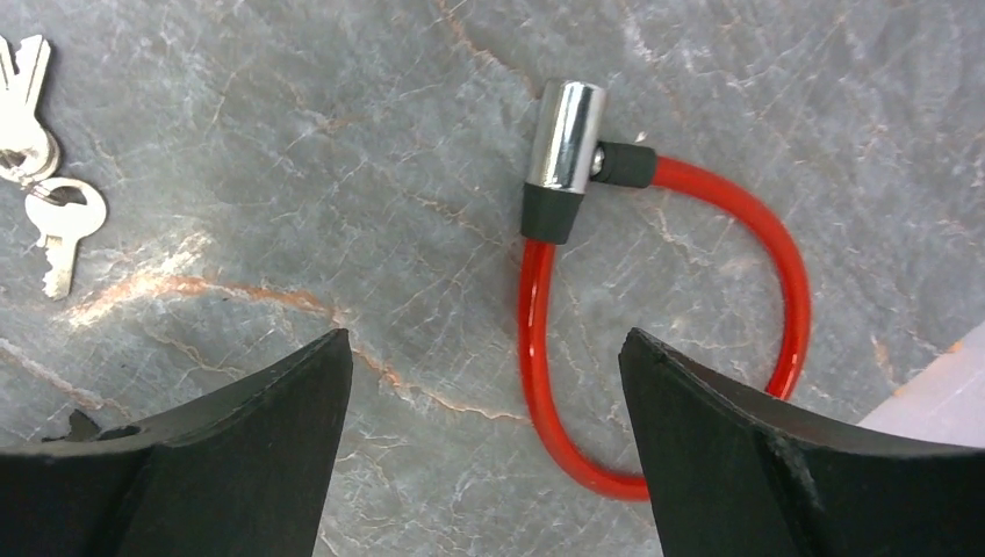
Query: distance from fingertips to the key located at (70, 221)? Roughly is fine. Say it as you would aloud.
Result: Fourteen centimetres.
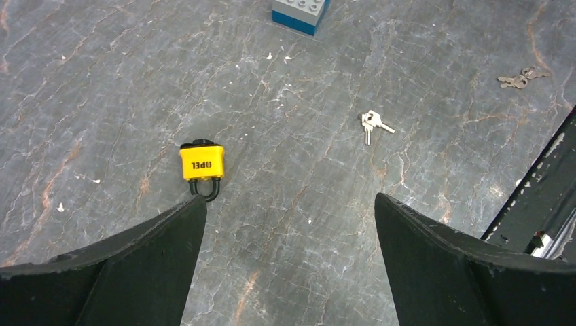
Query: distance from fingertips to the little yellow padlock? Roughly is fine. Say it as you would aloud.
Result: Twenty-one centimetres.
